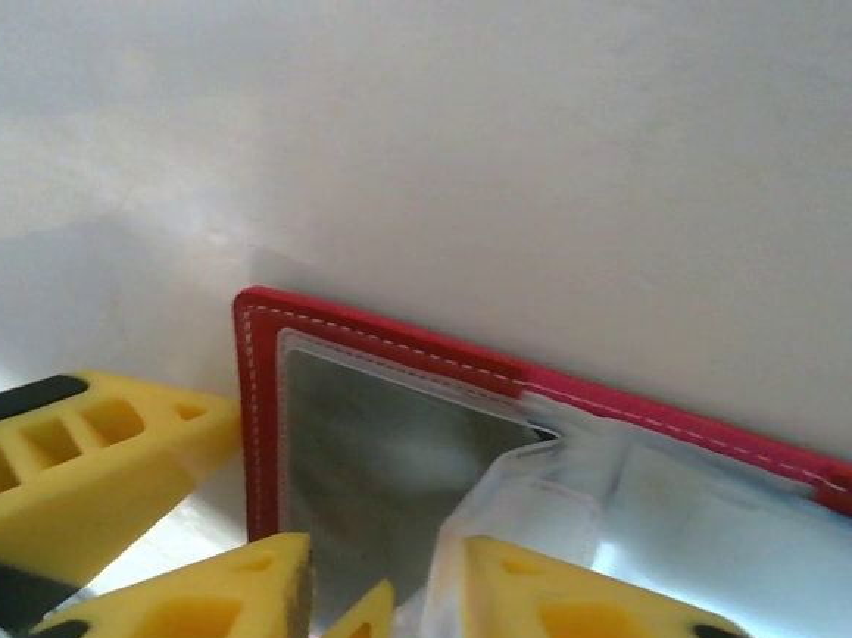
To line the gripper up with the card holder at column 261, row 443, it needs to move 3 centimeters left.
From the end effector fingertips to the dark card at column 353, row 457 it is 3 centimeters.
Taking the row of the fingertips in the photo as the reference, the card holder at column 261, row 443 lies above it.
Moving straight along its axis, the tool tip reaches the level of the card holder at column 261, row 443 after 4 centimeters.
